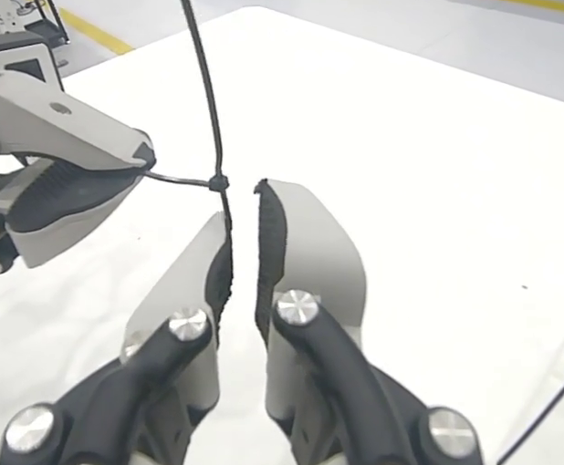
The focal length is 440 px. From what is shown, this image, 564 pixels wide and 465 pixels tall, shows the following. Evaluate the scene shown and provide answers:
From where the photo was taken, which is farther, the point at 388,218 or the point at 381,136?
the point at 381,136

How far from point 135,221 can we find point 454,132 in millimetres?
297

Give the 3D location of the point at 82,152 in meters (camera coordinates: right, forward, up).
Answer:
(-0.064, 0.126, 0.026)

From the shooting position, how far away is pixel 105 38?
7.101 ft

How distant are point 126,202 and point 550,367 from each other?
12.74 inches

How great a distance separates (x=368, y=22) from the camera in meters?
1.985

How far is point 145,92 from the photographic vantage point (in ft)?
1.587

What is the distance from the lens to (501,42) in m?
1.770

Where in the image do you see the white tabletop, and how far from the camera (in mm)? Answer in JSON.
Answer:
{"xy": [484, 170], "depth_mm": 352}

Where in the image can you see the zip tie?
(195, 35)

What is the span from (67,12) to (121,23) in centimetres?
50.8

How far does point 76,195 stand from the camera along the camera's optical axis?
13.2 cm

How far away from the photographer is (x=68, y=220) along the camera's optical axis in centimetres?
13.2

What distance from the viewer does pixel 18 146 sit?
124 millimetres

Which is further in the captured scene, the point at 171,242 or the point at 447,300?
the point at 171,242

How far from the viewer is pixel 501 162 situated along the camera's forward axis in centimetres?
35.8

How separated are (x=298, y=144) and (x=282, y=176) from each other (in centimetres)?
4.7

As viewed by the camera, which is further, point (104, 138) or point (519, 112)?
point (519, 112)

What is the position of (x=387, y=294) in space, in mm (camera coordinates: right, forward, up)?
(70, 282, -40)
